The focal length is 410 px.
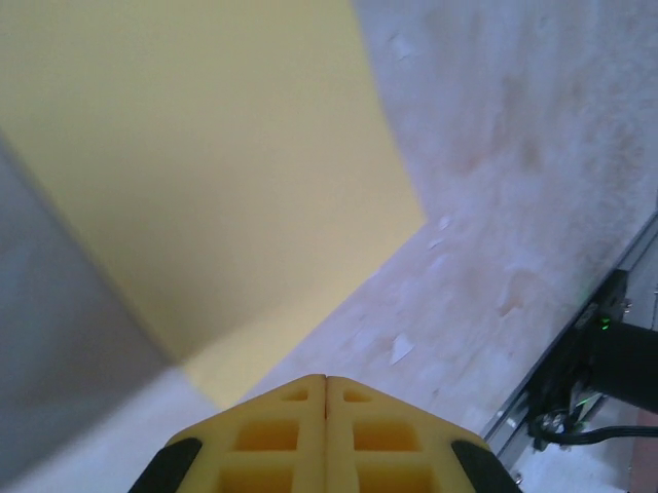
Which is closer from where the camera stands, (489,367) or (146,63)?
(146,63)

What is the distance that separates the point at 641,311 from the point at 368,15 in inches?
22.62

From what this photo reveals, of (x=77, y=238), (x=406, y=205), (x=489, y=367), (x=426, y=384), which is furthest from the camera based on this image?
(x=489, y=367)

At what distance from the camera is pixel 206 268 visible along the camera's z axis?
0.104 m

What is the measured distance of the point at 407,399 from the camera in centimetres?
18.0

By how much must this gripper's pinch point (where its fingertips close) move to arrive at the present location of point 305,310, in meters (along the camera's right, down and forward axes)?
(-0.006, -0.015, 0.036)

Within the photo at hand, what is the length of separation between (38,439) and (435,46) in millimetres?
168

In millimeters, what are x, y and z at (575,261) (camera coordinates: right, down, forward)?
(190, 9, 301)

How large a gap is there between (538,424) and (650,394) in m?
0.088

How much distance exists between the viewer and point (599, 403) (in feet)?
1.281

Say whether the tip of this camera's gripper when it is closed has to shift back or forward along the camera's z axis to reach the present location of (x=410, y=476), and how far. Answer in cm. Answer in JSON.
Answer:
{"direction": "back", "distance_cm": 3.4}

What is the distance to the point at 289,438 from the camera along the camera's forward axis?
7.4 centimetres

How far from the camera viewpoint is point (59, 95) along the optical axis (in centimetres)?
7.7

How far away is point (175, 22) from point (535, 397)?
31.0cm

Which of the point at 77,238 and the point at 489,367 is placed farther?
the point at 489,367

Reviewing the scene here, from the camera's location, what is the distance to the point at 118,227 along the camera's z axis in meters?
0.089

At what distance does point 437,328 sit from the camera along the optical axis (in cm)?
18.6

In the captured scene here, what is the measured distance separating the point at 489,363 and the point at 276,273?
0.168 m

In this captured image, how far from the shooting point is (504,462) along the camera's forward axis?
273 mm

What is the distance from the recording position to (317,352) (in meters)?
0.137

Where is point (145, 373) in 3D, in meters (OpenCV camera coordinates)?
(-0.043, 0.030, 0.099)

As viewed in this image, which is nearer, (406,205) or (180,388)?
(180,388)

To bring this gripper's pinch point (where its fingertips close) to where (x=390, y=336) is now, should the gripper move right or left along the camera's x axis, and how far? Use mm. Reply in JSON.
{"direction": "right", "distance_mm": 27}

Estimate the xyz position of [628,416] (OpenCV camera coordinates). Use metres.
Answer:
(0.382, 0.207, 0.498)

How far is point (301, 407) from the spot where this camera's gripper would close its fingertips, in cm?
2.0

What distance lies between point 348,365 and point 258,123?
3.57 inches

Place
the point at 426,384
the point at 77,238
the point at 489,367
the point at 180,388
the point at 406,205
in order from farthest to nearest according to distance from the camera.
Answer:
the point at 489,367 > the point at 426,384 > the point at 406,205 > the point at 180,388 > the point at 77,238
